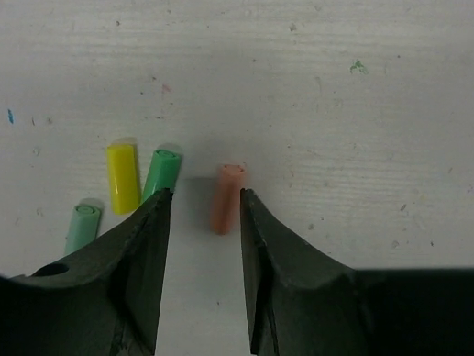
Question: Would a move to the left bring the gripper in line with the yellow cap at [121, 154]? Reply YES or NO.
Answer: YES

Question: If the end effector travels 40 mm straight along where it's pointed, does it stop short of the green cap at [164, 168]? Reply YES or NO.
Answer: NO

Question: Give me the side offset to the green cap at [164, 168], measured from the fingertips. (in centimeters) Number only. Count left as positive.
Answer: 2.1

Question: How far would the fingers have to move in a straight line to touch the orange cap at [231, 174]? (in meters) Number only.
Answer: 0.018

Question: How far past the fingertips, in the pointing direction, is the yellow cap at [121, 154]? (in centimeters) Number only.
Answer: 2.1

